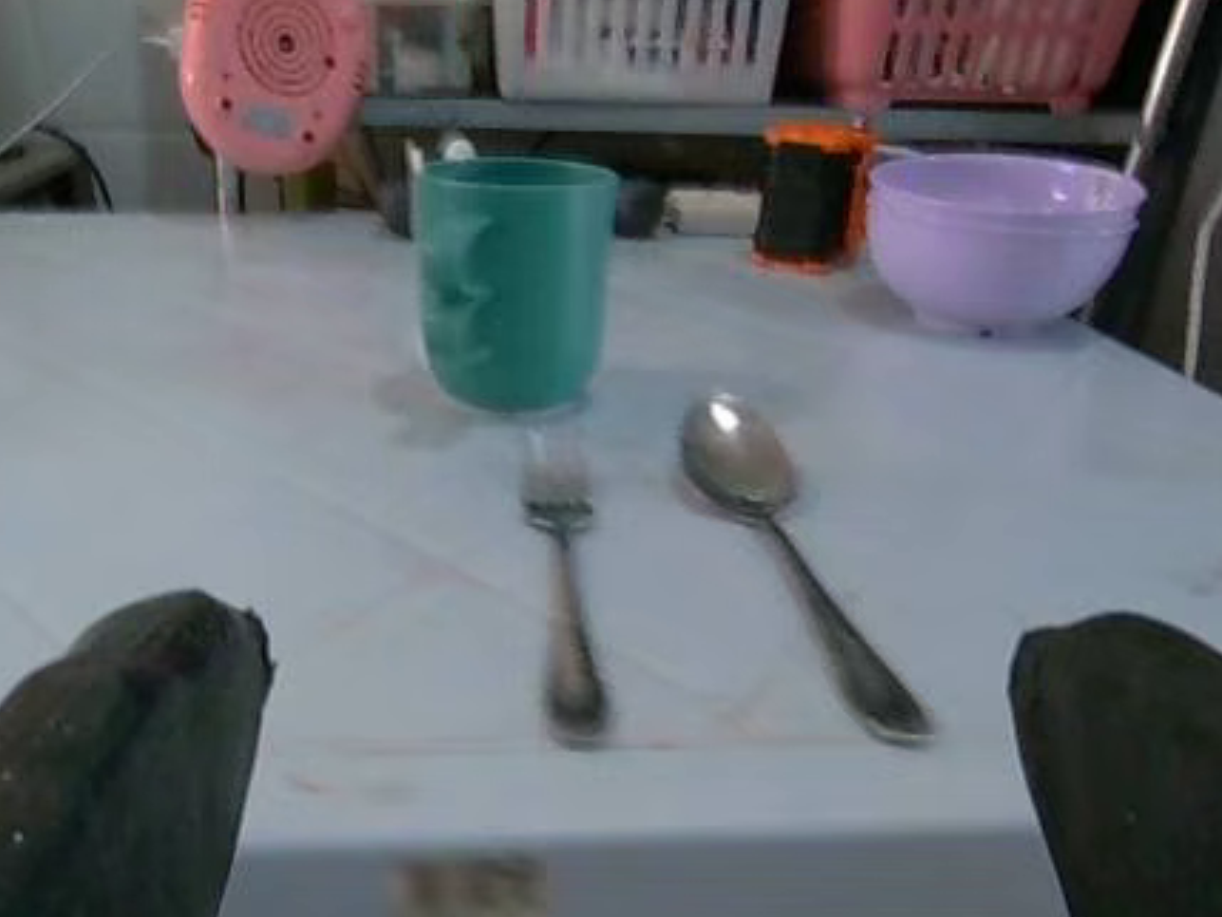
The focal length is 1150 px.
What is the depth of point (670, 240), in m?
0.771
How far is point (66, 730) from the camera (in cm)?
7.2
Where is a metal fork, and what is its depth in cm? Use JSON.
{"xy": [568, 608], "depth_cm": 31.8}
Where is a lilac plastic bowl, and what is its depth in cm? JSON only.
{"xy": [1001, 237], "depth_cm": 55.1}
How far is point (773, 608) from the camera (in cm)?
32.2
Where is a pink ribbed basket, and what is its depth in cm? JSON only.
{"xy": [972, 15], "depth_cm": 80.7}
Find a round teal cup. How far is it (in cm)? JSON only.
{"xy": [511, 277], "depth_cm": 41.0}
